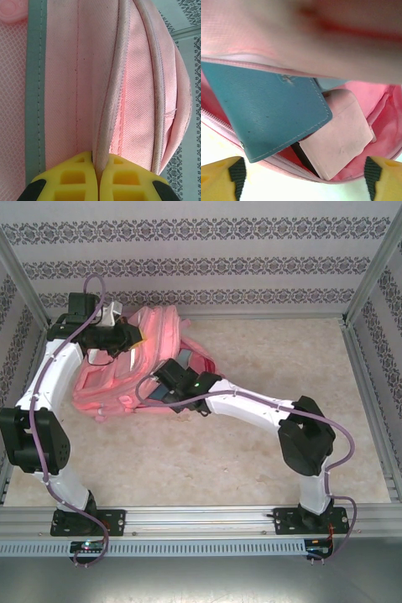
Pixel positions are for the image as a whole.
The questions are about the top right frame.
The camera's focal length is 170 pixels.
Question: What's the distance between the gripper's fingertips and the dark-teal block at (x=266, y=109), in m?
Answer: 0.049 m, roughly.

